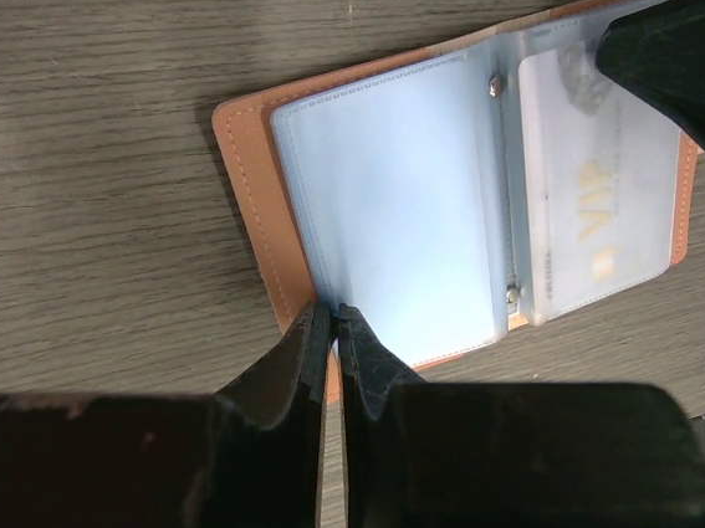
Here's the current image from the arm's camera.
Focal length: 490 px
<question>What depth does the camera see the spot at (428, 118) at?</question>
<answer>5.3 inches</answer>
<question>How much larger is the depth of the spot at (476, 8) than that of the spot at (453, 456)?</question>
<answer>4.0 inches</answer>
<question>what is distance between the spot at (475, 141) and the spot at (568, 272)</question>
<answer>2.4 inches</answer>
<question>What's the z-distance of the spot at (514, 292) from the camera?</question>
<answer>6.7 inches</answer>
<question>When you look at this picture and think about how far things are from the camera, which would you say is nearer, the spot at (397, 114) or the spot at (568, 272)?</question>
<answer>the spot at (397, 114)</answer>
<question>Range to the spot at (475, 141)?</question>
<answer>5.6 inches</answer>
